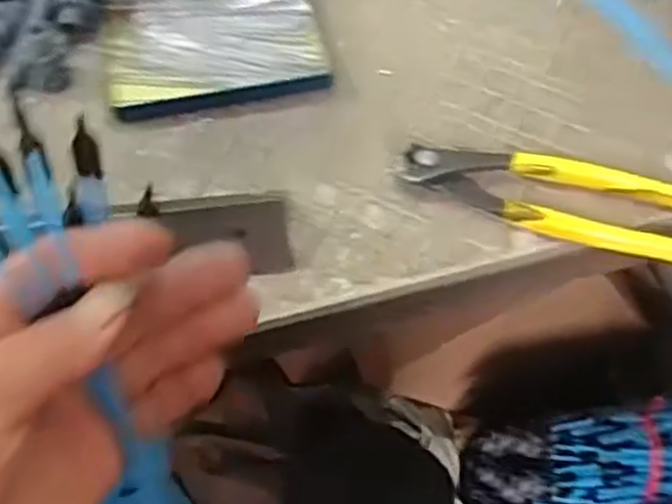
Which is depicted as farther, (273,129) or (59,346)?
(273,129)

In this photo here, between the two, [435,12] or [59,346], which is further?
[435,12]

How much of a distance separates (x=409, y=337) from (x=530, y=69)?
1.220 ft

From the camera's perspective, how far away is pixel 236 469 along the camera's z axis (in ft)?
3.182

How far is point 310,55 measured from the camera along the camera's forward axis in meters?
0.466

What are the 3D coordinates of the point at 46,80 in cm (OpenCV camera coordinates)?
(-16.3, -9.7, 45.2)

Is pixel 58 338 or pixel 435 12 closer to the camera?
pixel 58 338

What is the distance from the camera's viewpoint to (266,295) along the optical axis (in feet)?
1.274

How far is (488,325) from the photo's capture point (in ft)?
2.552

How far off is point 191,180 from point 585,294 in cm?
46.9

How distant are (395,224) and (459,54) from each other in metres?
0.132

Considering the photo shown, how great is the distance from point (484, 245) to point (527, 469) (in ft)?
1.270

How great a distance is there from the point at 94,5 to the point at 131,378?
279mm

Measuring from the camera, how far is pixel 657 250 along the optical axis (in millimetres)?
405

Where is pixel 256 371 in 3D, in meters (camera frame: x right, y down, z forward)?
(-0.094, 0.141, 0.945)

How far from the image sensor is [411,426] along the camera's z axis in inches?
36.64

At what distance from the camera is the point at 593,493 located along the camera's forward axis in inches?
28.42

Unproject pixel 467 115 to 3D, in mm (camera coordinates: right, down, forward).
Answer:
(76, -79, 456)

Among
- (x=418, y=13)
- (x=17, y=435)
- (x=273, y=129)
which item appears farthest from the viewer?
(x=418, y=13)

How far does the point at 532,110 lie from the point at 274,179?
0.157 m

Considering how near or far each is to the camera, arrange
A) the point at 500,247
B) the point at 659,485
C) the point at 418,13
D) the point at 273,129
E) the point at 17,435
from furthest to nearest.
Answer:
1. the point at 659,485
2. the point at 418,13
3. the point at 273,129
4. the point at 500,247
5. the point at 17,435

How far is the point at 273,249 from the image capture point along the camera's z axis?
0.393 m

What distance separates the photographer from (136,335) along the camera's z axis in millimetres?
269
